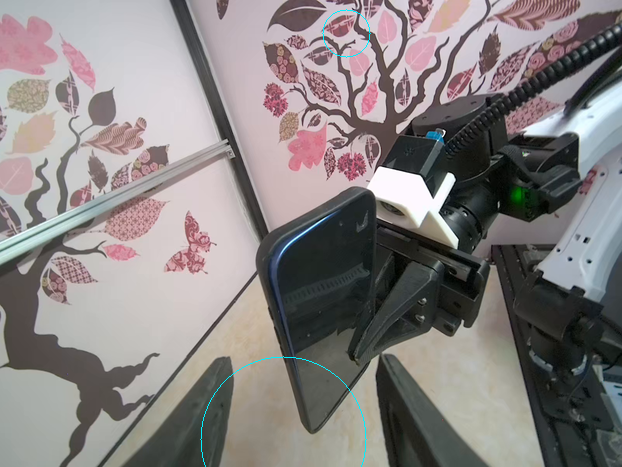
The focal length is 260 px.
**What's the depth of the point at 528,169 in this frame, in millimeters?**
247 millimeters

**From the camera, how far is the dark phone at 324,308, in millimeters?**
142 millimeters

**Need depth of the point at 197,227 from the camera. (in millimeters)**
793 millimeters

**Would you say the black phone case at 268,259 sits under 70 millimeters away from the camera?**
No

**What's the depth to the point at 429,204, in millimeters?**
163 millimeters

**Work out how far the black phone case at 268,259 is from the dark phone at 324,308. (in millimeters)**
52 millimeters

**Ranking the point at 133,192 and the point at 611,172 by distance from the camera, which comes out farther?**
The point at 133,192

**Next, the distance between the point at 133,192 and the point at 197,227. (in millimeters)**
221 millimeters

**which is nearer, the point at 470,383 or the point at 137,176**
The point at 470,383

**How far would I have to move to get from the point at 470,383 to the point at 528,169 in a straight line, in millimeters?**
366 millimeters

